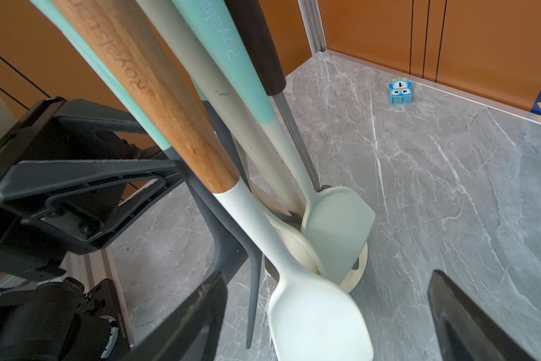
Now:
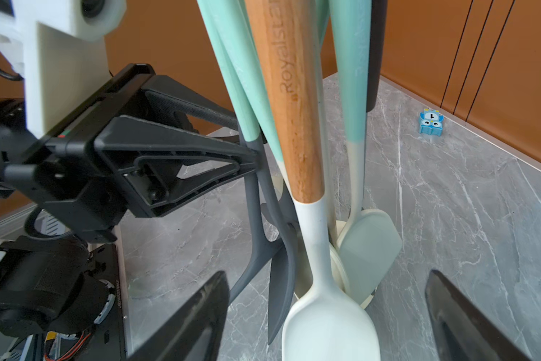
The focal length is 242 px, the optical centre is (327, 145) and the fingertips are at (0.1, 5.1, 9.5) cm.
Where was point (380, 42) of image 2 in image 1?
[259, 21]
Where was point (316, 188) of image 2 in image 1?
[224, 176]
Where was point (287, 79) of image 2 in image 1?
[132, 76]
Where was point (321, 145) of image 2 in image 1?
[224, 134]
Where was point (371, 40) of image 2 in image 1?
[237, 21]
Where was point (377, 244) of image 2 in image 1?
[347, 220]
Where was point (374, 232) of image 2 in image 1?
[340, 209]
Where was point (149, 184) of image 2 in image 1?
[78, 220]
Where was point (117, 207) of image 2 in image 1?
[54, 245]
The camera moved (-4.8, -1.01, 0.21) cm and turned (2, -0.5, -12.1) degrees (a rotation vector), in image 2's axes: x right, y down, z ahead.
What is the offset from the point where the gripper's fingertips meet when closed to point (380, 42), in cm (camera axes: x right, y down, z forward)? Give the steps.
Match in image 1: (259, 21)
Lens distortion: small
Corrected for the turn = (259, 21) rotated by (-2, 0.5, 12.1) degrees = (289, 21)
Shift in x = 289 - 380 = -91 px
Pixels from centre = 289 - 327 = -38 px
Depth = (focal length * move right - pixels from centre * move ahead) / shift = (242 * (-4.8) - (-38) * 0.21) / (-91) = (-1161.6 - (-7.98)) / (-91) = -1153.62 / (-91) = 12.7 cm
Right of the camera ~ 2.8 cm
Down from the camera ~ -5.0 cm
Offset = (right, down, depth) - fingertips = (2.8, -5.0, 12.7) - (0.1, 5.1, 9.5) = (2.7, -10.1, 3.2) cm
If I closed now, would that point be between the fingertips? no
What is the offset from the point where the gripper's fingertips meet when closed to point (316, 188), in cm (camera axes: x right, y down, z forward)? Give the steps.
Match in image 1: (224, 176)
Lens distortion: small
Corrected for the turn = (224, 176) rotated by (-2, 0.5, 12.1) degrees = (221, 162)
Shift in x = 221 - 316 = -95 px
Pixels from centre = 221 - 327 = -106 px
Depth = (focal length * move right - pixels from centre * move ahead) / shift = (242 * (-4.8) - (-106) * 0.21) / (-95) = (-1161.6 - (-22.26)) / (-95) = -1139.34 / (-95) = 12.0 cm
Right of the camera = (x - centre x) * depth / focal length = (316 - 327) * 12.0 / 242 = -0.5 cm
Down from the camera = (y - centre y) * depth / focal length = (188 - 145) * 12.0 / 242 = 2.1 cm
Offset = (right, down, depth) - fingertips = (-0.5, 2.1, 12.0) - (0.1, 5.1, 9.5) = (-0.6, -3.0, 2.5) cm
If I closed now, would that point be between the fingertips? no
